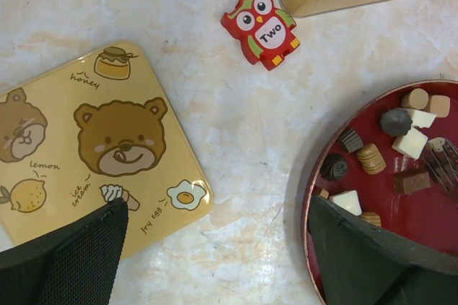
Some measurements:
Question: To keep the bear-printed tan lid in the shot while discarding one half, left or right, which half goes? Return JSON.
Answer: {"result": "right"}

Question: Suppose the image is cut down the middle and the two halves trade places. Would the bear-printed tan lid then sit in the right-hand half? Return JSON.
Answer: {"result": "yes"}

